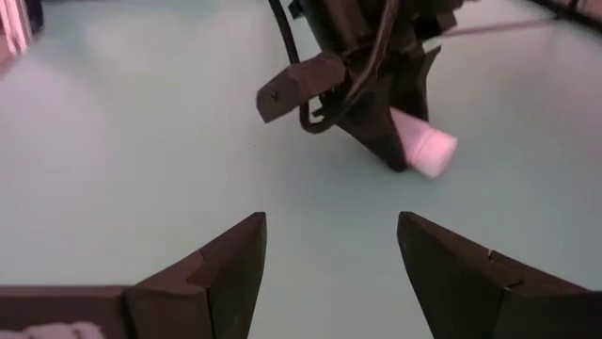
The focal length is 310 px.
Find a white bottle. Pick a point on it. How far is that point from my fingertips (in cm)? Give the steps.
Where the fingertips would meet: at (331, 222), depth ≈ 10.9 cm
White bottle: at (429, 145), depth ≈ 21.4 cm
Forward = object depth − fingertip depth = 21.4 − 10.9 = 10.5 cm
Right of the fingertips ≈ 7.9 cm
Down from the fingertips ≈ -3.6 cm
Distance = √(forward² + right² + down²) = √(10.5² + 7.9² + (-3.6)²) = 13.6 cm
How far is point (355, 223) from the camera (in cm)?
20.5
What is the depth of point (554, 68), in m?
0.333
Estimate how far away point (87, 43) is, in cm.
37.8
